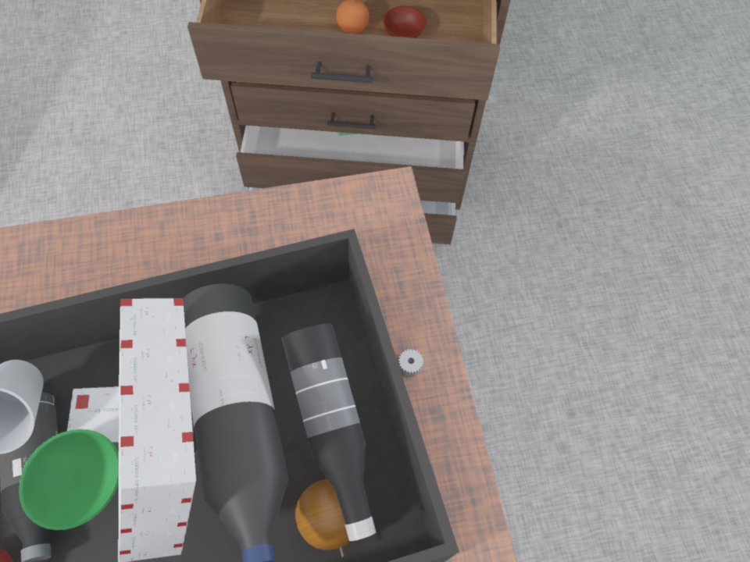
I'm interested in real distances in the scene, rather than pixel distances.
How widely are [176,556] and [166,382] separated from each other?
0.28 metres

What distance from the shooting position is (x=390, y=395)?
831mm

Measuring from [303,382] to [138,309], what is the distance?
0.620 ft

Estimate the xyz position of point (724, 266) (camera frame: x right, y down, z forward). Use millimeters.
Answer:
(920, -38, 1775)

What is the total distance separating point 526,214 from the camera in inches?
72.31

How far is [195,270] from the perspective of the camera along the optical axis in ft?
2.72

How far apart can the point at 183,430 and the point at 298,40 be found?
0.77m

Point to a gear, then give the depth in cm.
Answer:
(412, 358), 89.4 cm

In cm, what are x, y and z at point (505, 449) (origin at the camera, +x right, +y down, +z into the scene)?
(30.0, 38.7, 154.8)

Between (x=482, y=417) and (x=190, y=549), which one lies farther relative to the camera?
(x=482, y=417)

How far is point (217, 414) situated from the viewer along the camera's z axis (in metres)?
0.70

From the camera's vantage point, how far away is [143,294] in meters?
0.83

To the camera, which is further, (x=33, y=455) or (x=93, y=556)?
(x=93, y=556)

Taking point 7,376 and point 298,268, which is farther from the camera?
point 298,268

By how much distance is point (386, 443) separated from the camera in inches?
33.62

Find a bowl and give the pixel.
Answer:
(69, 479)

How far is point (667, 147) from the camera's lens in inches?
76.74

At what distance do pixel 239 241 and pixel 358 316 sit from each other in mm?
213

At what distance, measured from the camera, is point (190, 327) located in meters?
0.77
